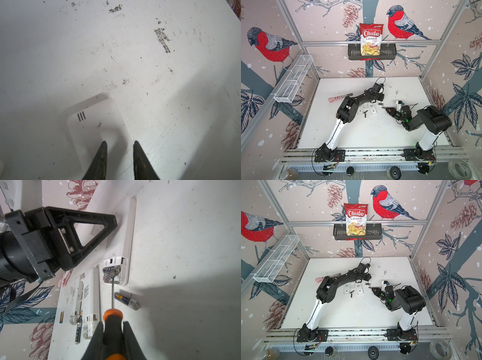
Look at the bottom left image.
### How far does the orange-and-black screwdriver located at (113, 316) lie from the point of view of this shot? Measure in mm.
Estimated at 91 millimeters.

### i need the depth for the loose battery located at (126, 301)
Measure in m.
Roughly 0.121 meters.

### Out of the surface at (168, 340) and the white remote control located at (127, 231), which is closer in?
It's the surface at (168, 340).

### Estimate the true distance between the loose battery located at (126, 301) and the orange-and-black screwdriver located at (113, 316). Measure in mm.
roughly 33 millimeters

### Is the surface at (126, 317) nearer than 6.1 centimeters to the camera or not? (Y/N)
N

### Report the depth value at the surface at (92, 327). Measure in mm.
It's roughly 166 millimeters from the lens.

